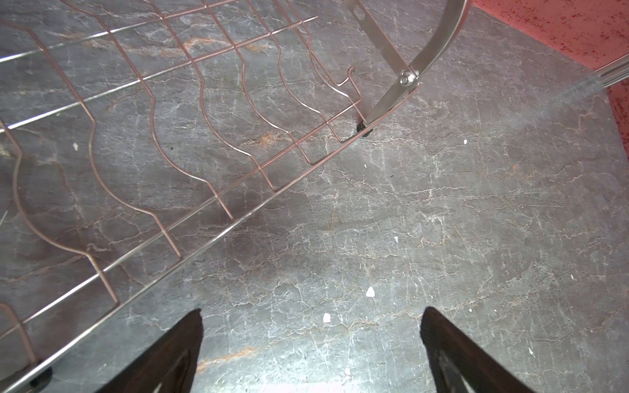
how much behind the spot at (436,337) is the spot at (326,81)
(a) 8 cm (b) 12 cm (c) 17 cm
(c)
Of the spot at (413,133) and the spot at (285,156), which has the smaller depth?
(a) the spot at (413,133) (b) the spot at (285,156)
(b)
how far is it the spot at (413,133) to the spot at (326,81)
(a) 12 cm (b) 23 cm
(a)
